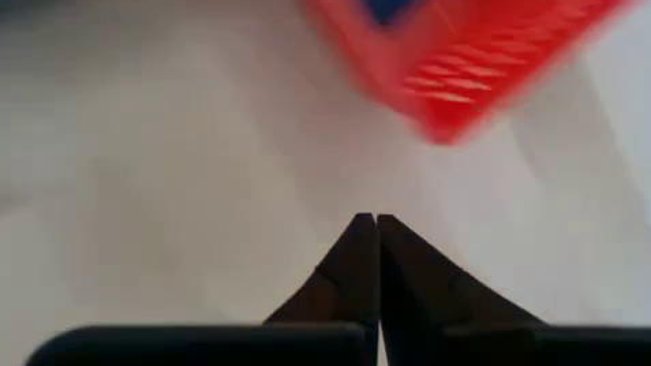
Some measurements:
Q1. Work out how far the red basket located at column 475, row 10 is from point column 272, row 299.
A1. 13.3 cm

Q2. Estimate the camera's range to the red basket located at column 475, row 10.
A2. 16.5 cm

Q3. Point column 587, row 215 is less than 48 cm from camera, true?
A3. yep

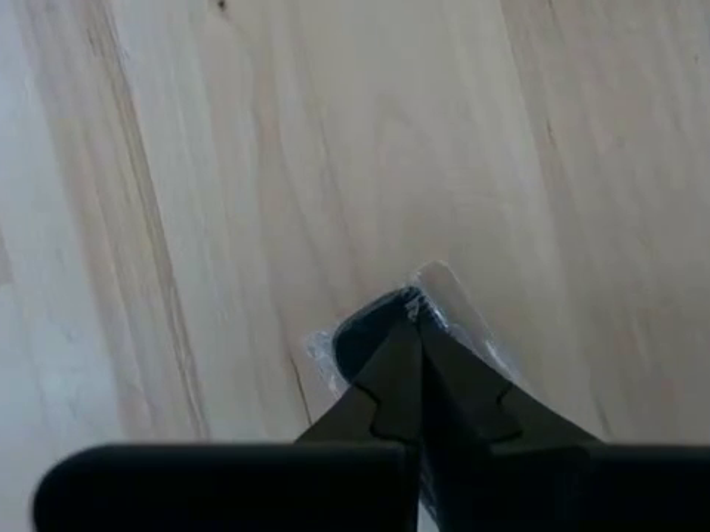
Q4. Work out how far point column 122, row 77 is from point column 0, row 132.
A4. 3.8 cm

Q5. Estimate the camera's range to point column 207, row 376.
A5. 12.4 cm

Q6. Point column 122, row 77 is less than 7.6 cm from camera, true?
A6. nope

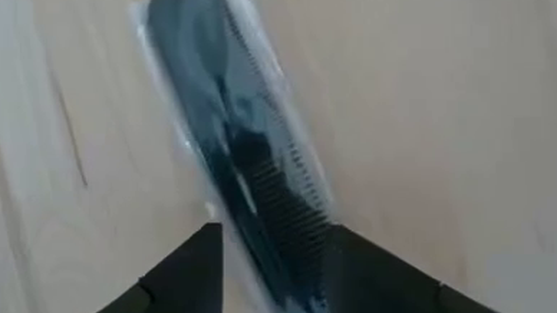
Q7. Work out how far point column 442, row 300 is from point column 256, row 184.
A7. 8.8 cm

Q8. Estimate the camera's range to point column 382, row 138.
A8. 15.5 cm

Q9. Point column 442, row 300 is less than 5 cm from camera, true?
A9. nope

